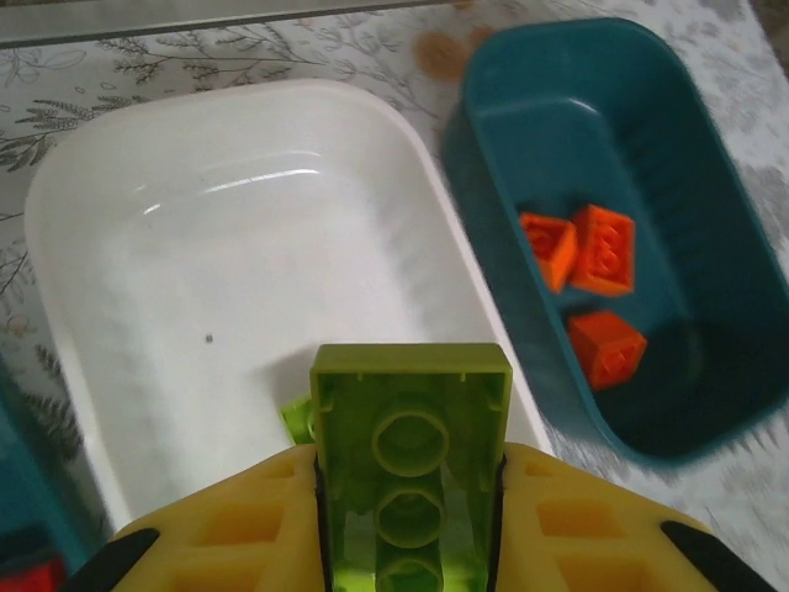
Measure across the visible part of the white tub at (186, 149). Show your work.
Actual size ≈ 16.5 cm
Opposite edges: (54, 342), (449, 201)
Size in pixels = √((449 - 54)² + (342 - 201)²) = 419 px
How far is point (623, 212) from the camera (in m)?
0.334
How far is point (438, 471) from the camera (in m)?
0.083
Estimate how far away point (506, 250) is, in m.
0.244
